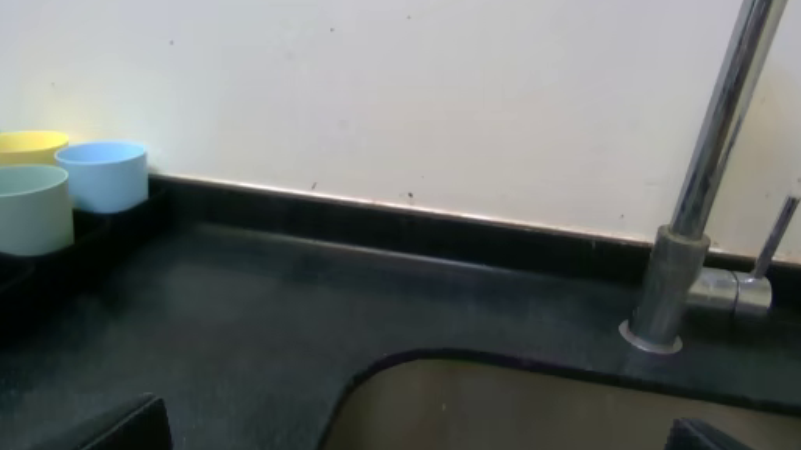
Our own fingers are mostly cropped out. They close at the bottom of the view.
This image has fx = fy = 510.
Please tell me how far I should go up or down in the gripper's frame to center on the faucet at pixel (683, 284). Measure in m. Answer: The up/down move of the end effector in its own frame that lines it up with the faucet at pixel (683, 284) is 0.126 m down.
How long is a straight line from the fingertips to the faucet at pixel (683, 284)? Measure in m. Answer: Looks like 0.354 m.
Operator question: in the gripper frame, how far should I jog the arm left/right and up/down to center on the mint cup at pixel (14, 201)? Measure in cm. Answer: It's 30.9 cm left and 6.9 cm down in the gripper's frame.
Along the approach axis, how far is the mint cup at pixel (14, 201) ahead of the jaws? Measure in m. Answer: 0.282 m forward.
